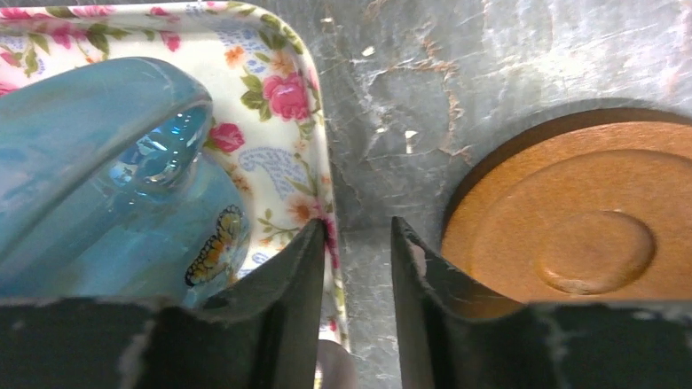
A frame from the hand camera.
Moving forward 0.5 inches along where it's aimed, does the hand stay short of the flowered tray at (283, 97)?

yes

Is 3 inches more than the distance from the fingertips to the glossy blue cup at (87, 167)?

no

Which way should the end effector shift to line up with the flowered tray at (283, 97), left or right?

left

